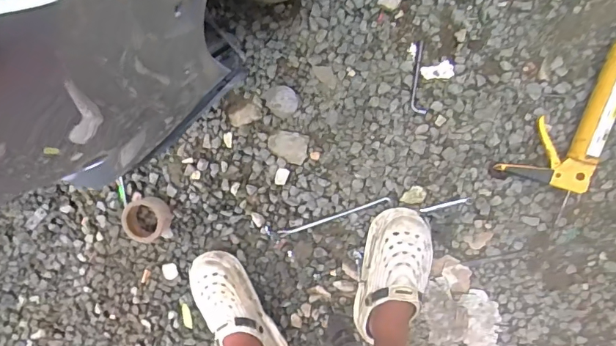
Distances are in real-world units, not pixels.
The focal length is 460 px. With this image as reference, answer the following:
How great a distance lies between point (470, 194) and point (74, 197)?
87.6 centimetres

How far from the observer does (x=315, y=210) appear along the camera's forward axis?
3.233ft

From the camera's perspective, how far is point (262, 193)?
99.8 centimetres

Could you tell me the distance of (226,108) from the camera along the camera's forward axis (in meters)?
0.987

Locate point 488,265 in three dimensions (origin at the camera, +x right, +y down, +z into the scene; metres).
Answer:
(0.371, 0.191, 0.952)

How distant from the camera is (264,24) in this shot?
949 millimetres

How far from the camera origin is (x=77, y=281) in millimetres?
1088

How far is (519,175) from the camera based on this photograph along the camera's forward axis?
0.901 metres

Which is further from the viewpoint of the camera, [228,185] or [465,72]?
[228,185]

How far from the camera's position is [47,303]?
111.0 cm

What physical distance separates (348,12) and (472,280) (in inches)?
23.68

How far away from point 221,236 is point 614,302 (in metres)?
0.821

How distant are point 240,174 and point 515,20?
62.5 centimetres

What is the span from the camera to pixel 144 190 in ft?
3.395

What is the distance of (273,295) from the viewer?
1032 millimetres

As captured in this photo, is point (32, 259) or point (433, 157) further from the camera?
point (32, 259)

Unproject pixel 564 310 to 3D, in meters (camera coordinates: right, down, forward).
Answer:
(0.524, 0.281, 0.945)

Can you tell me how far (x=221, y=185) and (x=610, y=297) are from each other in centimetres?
83.1

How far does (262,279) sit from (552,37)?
0.764 metres

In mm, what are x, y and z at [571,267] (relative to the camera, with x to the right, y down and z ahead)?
(531, 191, 932)

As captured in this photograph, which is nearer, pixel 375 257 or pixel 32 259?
pixel 375 257
